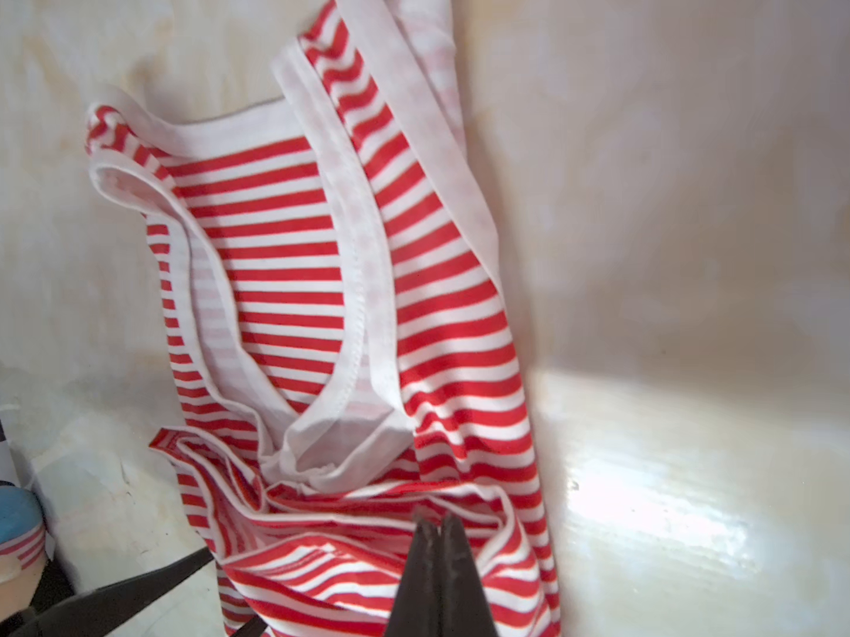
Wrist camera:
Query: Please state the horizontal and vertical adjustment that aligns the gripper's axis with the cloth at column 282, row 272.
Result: left 6.4 centimeters, then up 2.8 centimeters
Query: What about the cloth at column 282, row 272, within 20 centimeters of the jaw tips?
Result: yes
